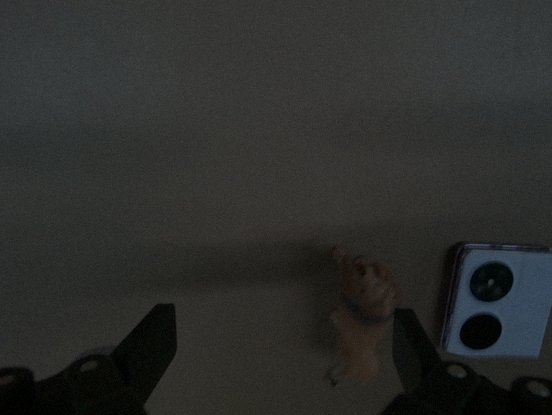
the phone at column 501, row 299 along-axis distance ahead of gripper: 9 cm
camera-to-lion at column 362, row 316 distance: 21 cm
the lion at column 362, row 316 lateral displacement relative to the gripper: right by 4 cm
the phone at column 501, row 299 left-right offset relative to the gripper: right by 15 cm
